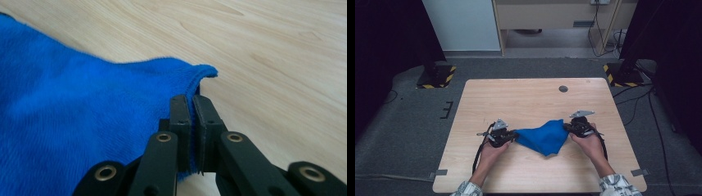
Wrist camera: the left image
Euclidean distance the cloth at <81, 119> to pixel <288, 139>: 16.1cm.
camera-to-cloth at <81, 119> distance: 13.1cm.
depth difference (pixel <244, 34> farther than pixel <216, 84>): 2.7cm.
